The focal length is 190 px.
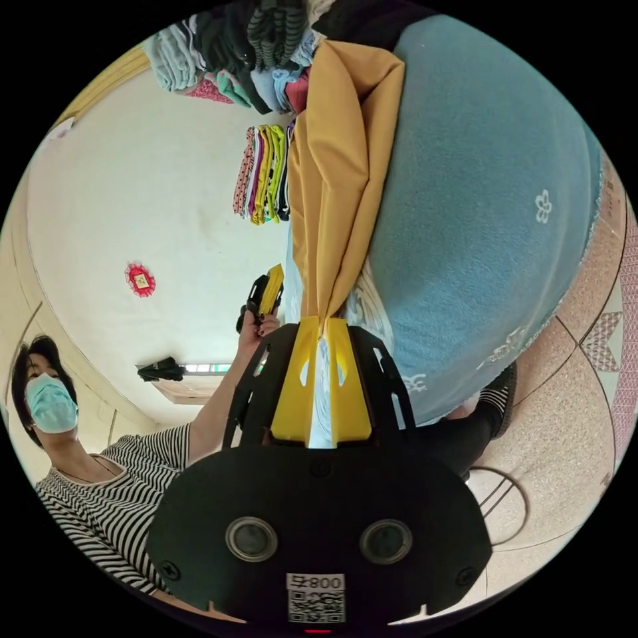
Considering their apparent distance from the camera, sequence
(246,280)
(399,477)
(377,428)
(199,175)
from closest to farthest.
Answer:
1. (399,477)
2. (377,428)
3. (199,175)
4. (246,280)

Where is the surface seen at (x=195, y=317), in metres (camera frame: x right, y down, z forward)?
(-0.997, -0.051, 1.269)

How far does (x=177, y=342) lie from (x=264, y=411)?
181.0cm

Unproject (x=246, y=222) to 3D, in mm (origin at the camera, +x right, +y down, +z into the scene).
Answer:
(-447, -597, 958)

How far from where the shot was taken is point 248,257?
1125mm

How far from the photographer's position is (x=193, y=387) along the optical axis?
184.9 cm

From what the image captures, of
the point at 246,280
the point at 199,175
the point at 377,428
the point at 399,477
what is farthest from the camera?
the point at 246,280

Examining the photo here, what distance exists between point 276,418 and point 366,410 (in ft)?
0.116

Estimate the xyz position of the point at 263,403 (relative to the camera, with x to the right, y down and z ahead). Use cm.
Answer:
(-2.3, 3.2, 6.8)

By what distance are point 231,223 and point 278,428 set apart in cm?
118.9

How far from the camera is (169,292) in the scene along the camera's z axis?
103.8 cm

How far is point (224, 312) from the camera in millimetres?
1347

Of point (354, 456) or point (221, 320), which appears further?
point (221, 320)

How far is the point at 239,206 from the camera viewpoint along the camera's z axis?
20.65 inches

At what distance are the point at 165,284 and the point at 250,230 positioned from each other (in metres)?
0.705

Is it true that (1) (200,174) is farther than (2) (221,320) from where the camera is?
No

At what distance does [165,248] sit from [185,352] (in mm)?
1025

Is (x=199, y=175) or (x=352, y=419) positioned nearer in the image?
(x=352, y=419)

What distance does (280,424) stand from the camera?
0.062 m

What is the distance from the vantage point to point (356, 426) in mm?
62

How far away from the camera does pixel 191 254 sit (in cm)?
94.9

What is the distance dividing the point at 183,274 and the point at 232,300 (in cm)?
40.8

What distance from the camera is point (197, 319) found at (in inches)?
51.04
